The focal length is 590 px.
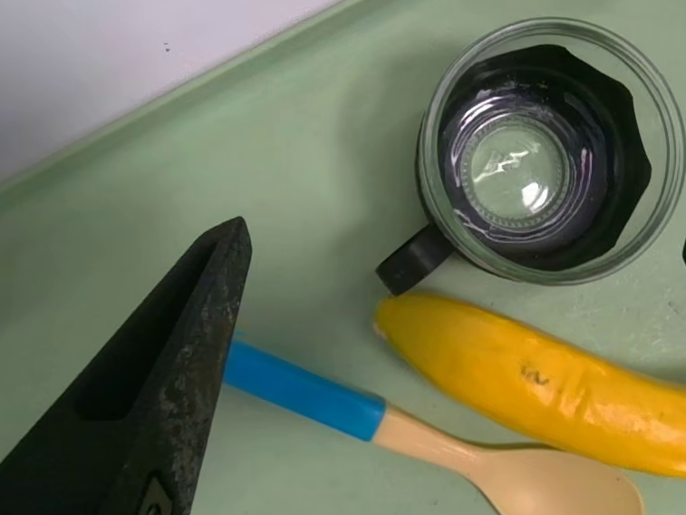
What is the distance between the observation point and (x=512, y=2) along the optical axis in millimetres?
208

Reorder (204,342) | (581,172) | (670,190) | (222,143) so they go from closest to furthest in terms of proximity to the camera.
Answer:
1. (204,342)
2. (670,190)
3. (581,172)
4. (222,143)

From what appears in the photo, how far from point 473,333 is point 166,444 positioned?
0.367 feet

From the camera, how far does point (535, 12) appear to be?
20.7 centimetres

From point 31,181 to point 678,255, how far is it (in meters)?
0.232

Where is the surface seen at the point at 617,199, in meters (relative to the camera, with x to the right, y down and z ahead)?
(0.086, -0.018, 0.172)

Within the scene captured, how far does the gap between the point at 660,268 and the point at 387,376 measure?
110 mm

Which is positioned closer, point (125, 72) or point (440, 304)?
point (440, 304)

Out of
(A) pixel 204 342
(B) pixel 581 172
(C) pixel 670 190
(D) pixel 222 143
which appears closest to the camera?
(A) pixel 204 342

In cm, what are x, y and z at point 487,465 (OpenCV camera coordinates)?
(5.2, 7.4, 20.3)

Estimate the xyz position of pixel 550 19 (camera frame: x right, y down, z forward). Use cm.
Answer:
(6.0, -6.9, 16.2)

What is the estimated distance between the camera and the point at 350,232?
21.2 cm

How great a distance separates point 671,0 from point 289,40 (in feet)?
0.470

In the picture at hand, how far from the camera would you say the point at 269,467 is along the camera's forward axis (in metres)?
0.214

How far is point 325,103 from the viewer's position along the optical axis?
0.212 metres

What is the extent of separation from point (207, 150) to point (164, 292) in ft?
0.399

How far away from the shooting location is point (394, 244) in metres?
0.211

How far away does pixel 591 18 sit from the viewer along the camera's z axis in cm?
20.6

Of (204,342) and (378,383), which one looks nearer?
(204,342)

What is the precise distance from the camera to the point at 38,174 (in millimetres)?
214

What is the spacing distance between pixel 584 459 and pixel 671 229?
91 mm

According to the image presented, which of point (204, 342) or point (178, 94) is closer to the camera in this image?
point (204, 342)

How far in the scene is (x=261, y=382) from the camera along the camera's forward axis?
0.195 m
